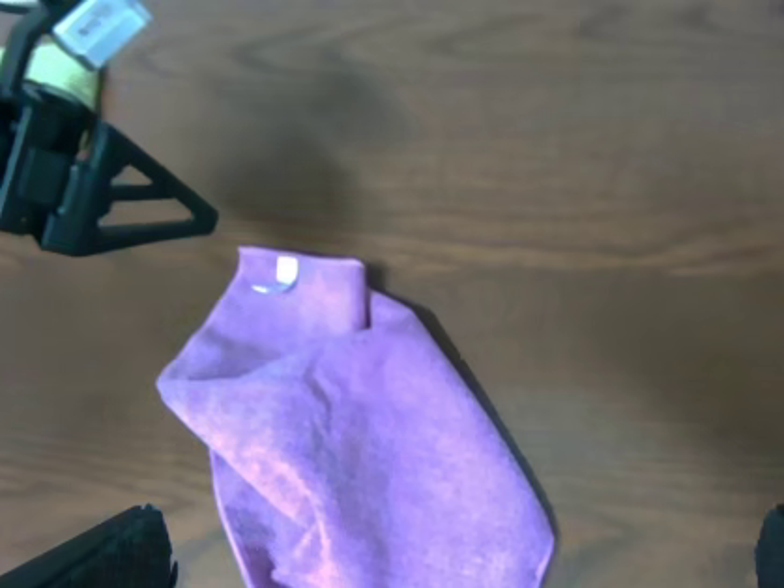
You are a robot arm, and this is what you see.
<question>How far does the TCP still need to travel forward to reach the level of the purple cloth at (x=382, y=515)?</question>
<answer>20.5 centimetres</answer>
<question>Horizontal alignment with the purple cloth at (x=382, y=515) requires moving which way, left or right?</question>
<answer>left</answer>
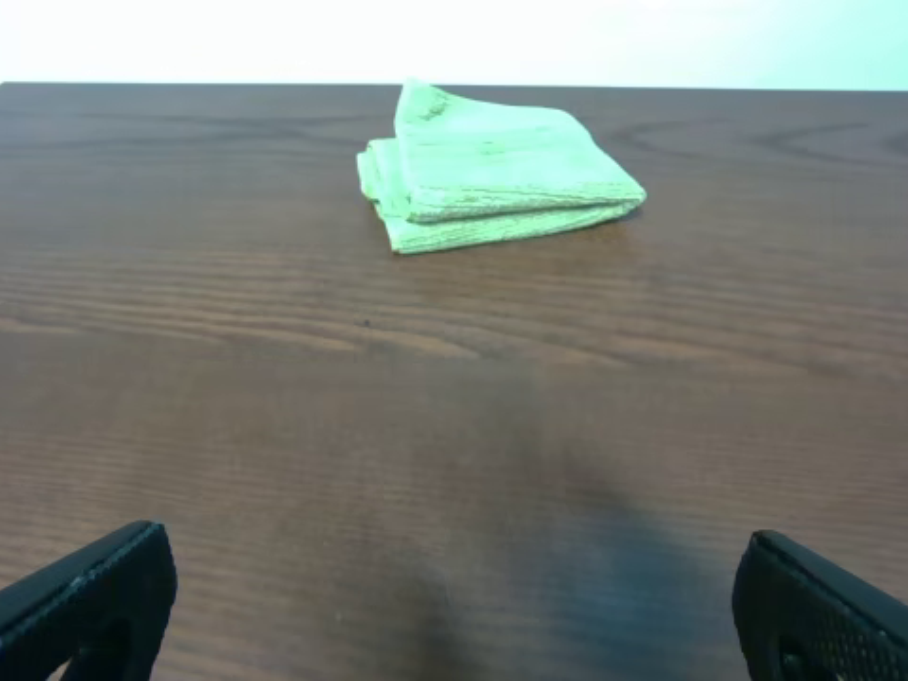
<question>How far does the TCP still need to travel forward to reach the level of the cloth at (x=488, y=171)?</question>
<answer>31.4 centimetres</answer>
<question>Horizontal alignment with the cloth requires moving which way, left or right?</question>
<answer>right</answer>
